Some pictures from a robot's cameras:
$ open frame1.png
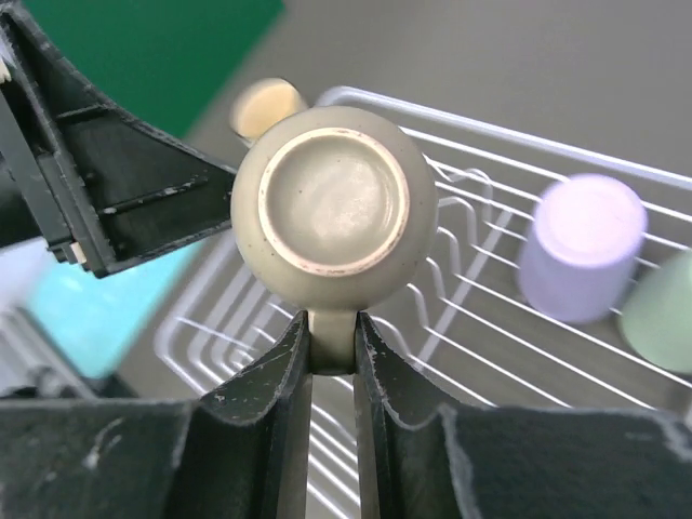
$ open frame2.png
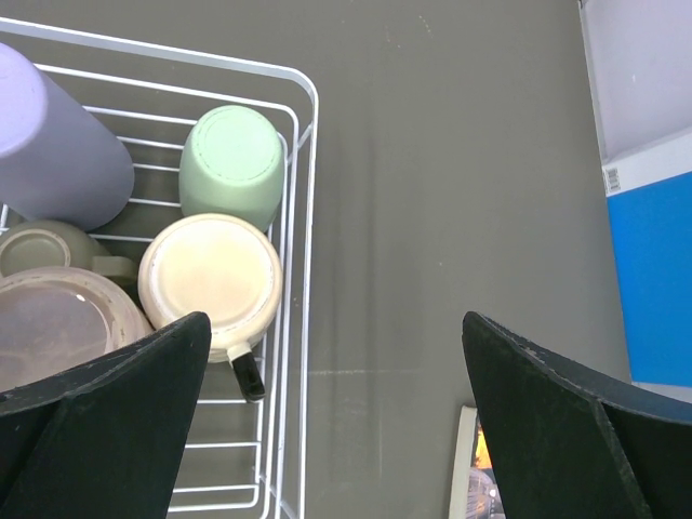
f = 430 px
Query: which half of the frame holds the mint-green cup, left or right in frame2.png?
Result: left
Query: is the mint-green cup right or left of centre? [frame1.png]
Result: right
